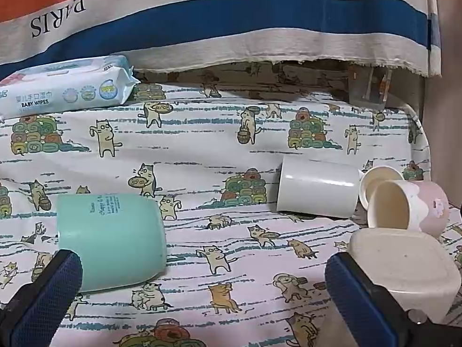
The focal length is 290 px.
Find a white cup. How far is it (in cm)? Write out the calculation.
Pixel: (311, 186)
Endpoints: (315, 215), (322, 161)
Span in the image = √((322 − 315)² + (215 − 161)²) = 54 px
Physical span ≈ 7.4 cm
Distance from the camera = focal length × physical span / span in the image = 290 × 7.4 / 54 = 39.7 cm
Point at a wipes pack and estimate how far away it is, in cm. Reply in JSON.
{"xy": [81, 82], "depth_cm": 33.7}
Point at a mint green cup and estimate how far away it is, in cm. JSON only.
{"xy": [117, 237], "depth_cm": 22.1}
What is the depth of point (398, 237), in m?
0.140
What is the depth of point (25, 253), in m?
0.285
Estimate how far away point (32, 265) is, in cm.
26.7
